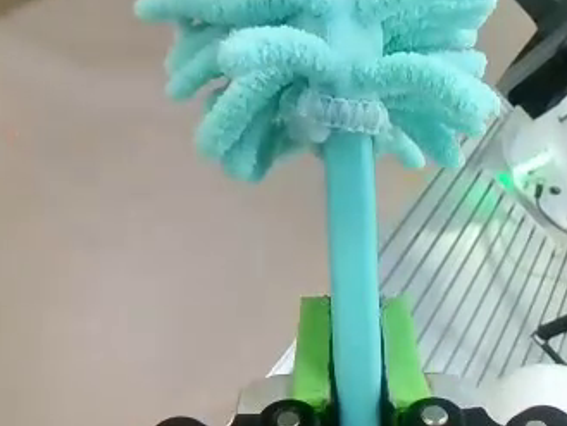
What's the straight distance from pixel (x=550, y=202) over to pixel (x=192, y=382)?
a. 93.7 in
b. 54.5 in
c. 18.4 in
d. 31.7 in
d
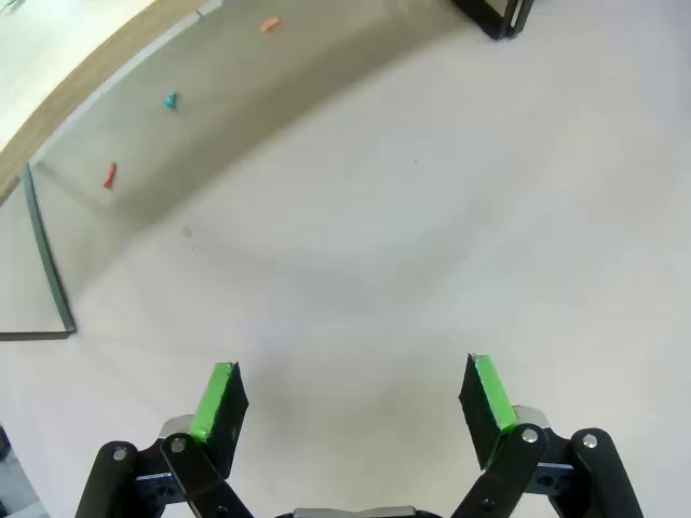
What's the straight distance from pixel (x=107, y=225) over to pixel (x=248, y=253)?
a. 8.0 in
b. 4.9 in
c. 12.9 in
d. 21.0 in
b
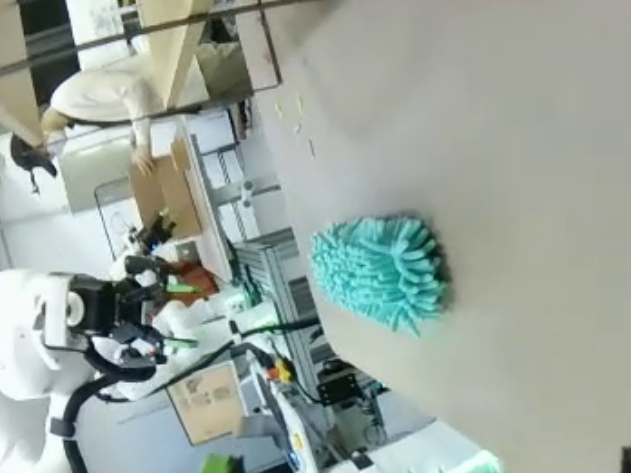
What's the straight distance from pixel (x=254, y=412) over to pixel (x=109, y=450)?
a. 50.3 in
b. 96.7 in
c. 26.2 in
b
